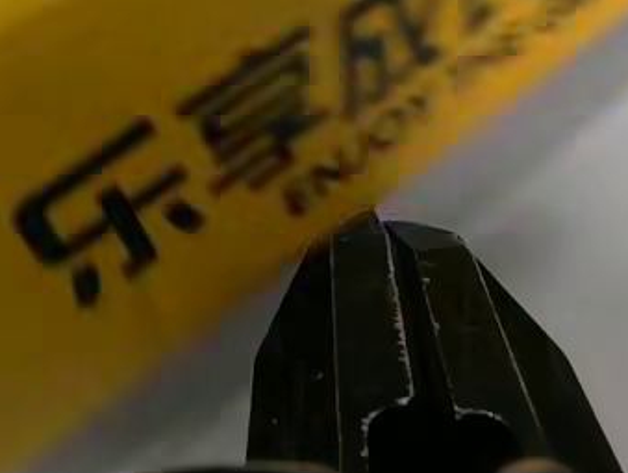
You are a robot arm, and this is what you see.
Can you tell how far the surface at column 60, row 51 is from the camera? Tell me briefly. Looks like 7.7 centimetres.
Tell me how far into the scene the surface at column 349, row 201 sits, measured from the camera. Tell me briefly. The camera is 8.7 centimetres from the surface at column 349, row 201.
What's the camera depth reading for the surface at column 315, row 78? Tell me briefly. Roughly 7.4 centimetres from the viewpoint.
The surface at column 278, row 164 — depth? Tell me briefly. Estimated at 7.6 centimetres.
